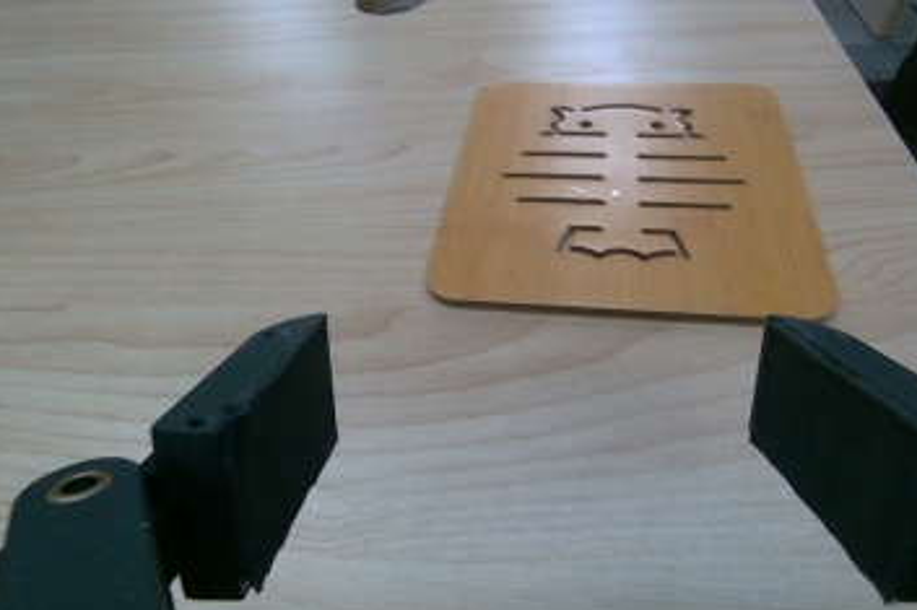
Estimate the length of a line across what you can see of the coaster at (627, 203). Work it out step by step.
Physical span: about 13.9 cm
Opposite edges: (450, 194), (808, 203)
Apparent span = sqrt((808 - 450)^2 + (203 - 194)^2) = 358 px
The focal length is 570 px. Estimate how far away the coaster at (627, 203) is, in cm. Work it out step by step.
Depth = focal length * physical span / apparent span = 570 * 13.9 / 358 = 22.1 cm
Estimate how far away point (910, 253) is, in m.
0.199
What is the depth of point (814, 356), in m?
0.081
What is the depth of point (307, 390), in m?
0.084
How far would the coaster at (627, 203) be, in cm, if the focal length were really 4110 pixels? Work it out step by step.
Depth = focal length * physical span / apparent span = 4110 * 13.9 / 358 = 159.6 cm
